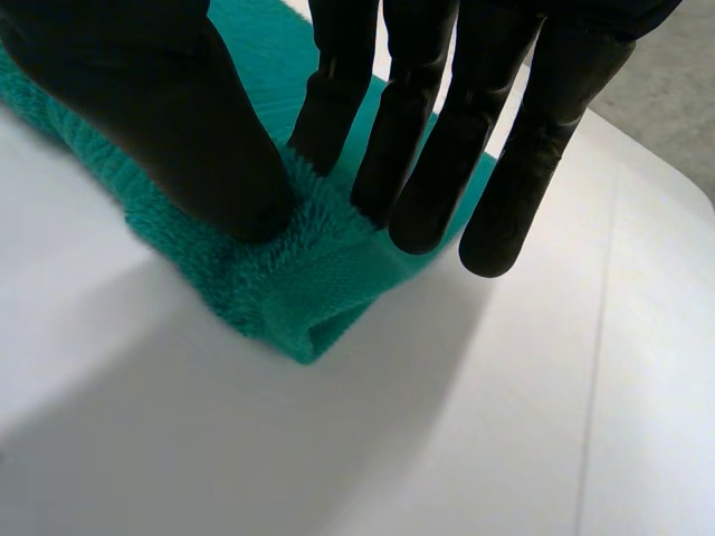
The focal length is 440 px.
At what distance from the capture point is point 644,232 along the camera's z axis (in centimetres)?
31.3

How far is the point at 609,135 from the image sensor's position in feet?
1.655

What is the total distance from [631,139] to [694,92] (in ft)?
0.249

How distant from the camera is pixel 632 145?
528 millimetres

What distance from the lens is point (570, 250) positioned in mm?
235

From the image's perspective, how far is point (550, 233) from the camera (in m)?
0.241

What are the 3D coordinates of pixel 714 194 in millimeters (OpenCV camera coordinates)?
(449, -87, 542)

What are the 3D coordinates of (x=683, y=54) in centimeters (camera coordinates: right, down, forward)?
(37.5, -24.0, 49.7)

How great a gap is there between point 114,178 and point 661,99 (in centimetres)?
61.7

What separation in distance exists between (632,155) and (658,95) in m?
0.106

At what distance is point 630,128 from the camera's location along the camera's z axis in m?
0.553

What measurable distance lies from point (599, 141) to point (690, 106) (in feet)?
0.520

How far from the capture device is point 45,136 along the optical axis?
138mm

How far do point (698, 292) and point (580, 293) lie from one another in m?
0.134

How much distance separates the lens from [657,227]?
0.337 meters

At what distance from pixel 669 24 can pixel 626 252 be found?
1.296ft

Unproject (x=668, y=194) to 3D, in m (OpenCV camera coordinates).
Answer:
(0.311, -0.069, 0.430)

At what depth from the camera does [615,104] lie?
550 millimetres
